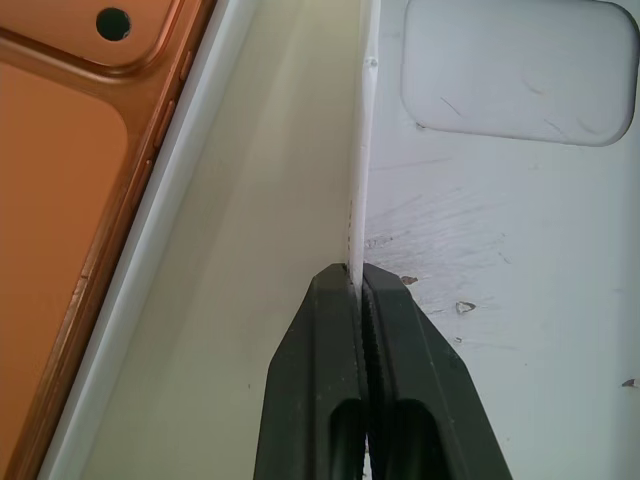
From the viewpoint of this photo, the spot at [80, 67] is 0.084 meters away.
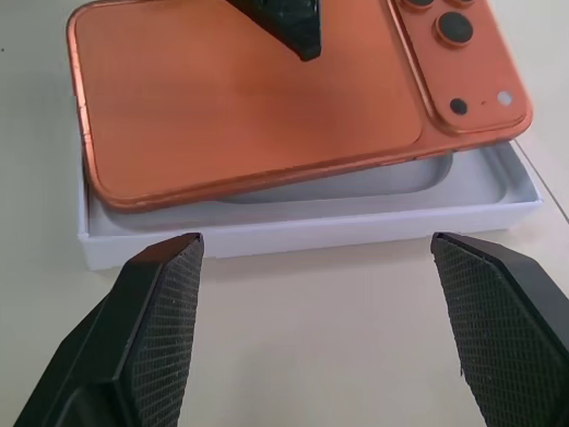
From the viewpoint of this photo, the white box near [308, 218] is 0.179 meters away.
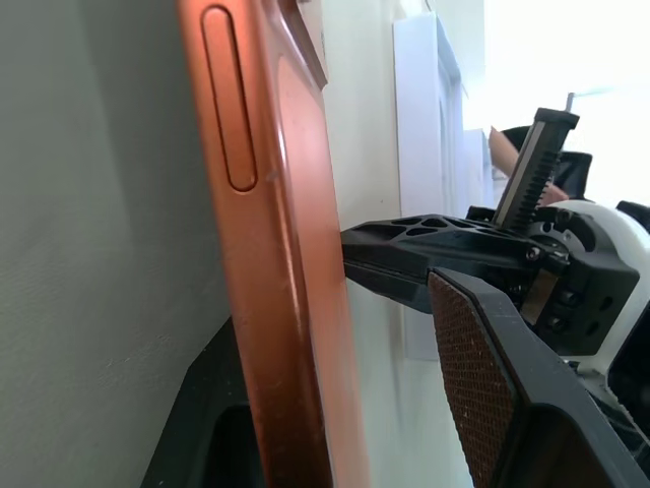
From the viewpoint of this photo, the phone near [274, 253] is 0.057 meters away.
